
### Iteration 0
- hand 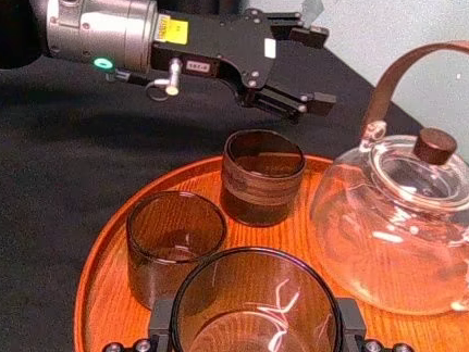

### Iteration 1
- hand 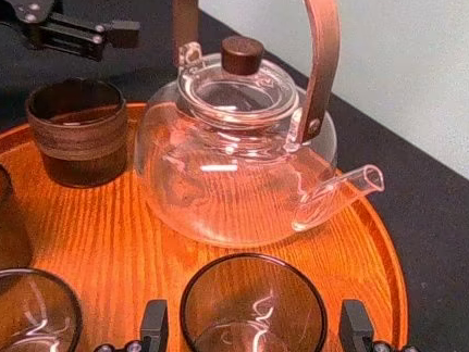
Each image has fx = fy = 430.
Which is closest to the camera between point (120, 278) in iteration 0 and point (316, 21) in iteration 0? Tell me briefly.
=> That's point (120, 278) in iteration 0.
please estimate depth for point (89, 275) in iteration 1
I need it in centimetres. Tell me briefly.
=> 27.0cm from the camera.
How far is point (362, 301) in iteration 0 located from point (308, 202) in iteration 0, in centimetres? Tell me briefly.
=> It comes to 11.5cm.
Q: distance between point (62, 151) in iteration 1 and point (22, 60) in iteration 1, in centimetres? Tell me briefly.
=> Approximately 26.0cm.
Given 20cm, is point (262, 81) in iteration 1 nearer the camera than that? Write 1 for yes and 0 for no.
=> 0
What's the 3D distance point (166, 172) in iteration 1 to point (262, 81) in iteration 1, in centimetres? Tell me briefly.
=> It's about 8.5cm.
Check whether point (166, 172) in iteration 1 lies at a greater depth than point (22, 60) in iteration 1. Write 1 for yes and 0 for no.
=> 0
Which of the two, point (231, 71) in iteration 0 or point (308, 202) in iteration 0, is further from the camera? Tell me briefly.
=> Probably point (308, 202) in iteration 0.
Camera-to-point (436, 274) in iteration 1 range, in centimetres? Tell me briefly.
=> That's 29.5cm.
